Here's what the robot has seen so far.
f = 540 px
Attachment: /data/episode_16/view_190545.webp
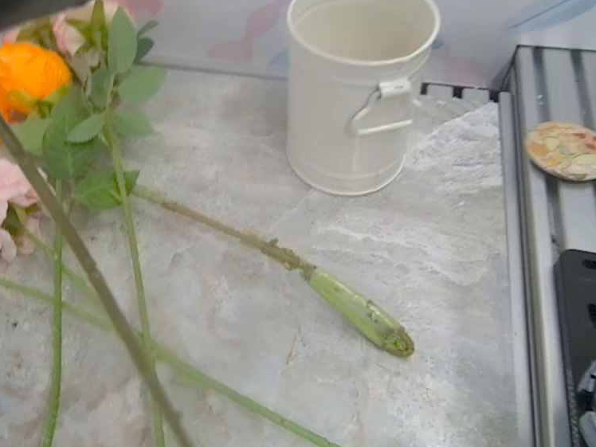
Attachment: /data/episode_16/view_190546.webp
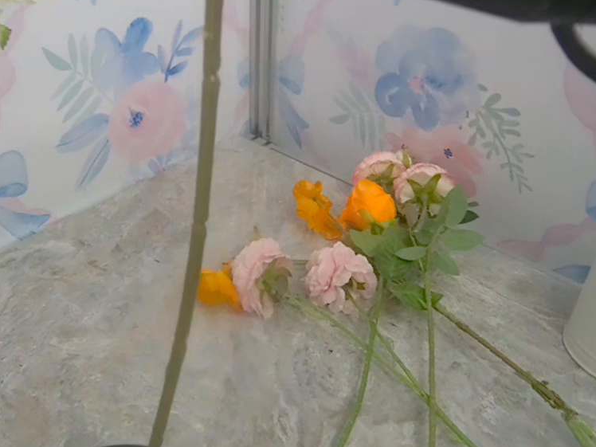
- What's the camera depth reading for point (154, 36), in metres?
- 0.744m
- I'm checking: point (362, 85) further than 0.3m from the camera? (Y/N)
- Y
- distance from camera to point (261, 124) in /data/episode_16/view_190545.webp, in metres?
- 0.456m
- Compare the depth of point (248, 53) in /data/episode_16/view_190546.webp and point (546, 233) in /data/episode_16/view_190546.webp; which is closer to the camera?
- point (546, 233) in /data/episode_16/view_190546.webp
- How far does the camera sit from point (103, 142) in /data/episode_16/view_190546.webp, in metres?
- 0.739m
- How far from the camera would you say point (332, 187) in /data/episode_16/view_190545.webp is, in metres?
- 0.410m
